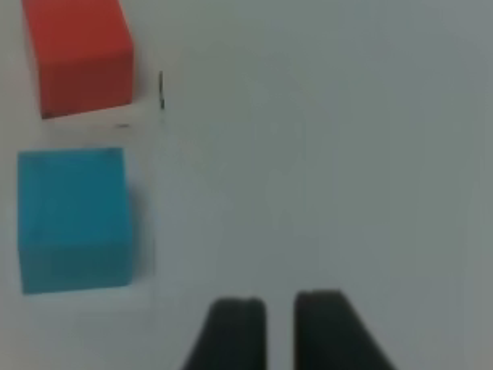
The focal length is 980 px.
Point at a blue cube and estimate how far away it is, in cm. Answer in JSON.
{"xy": [76, 234], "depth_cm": 35.5}
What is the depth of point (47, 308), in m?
0.37
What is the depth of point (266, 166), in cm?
42.7
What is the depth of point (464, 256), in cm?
41.2
